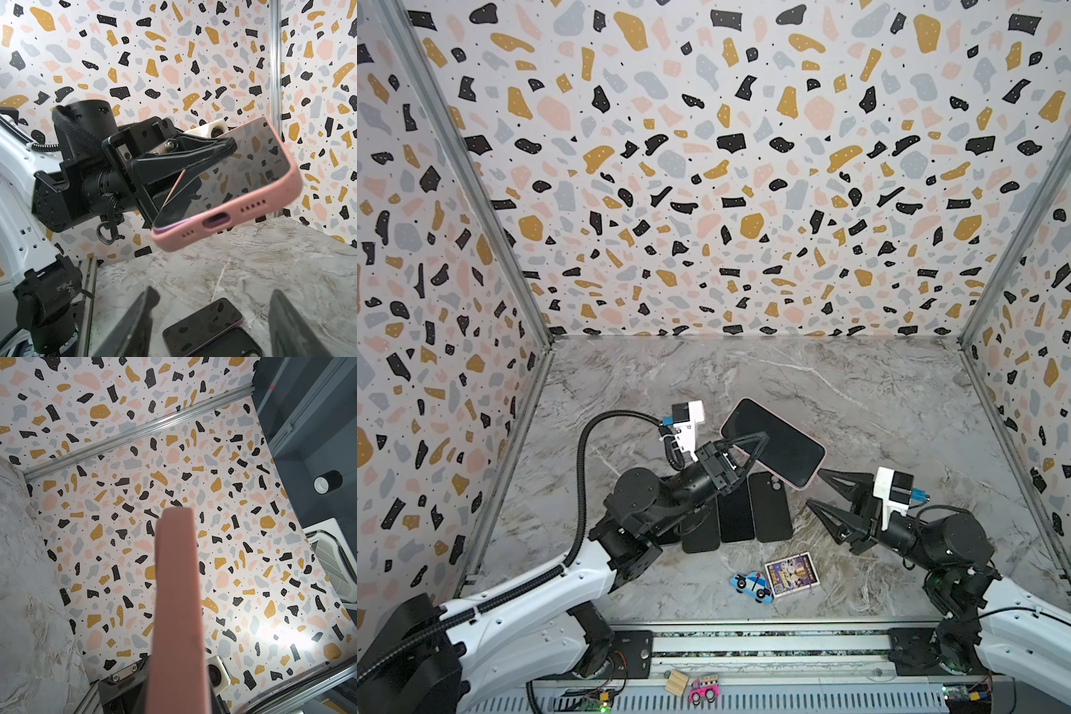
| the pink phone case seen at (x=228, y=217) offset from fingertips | right by 0.3 inches, up by 1.3 inches, forward by 0.5 inches |
